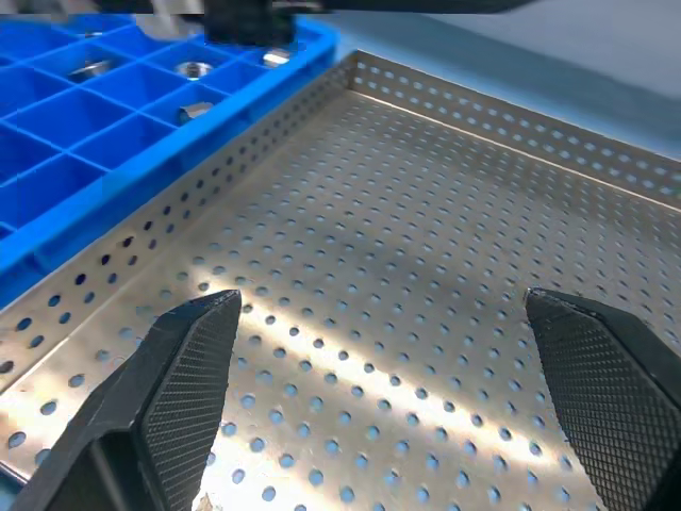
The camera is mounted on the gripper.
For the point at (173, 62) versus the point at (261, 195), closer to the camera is the point at (261, 195).
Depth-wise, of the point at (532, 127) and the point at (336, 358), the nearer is the point at (336, 358).
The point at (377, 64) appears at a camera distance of 42.0 centimetres.
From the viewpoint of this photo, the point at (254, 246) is 28.3 centimetres away.
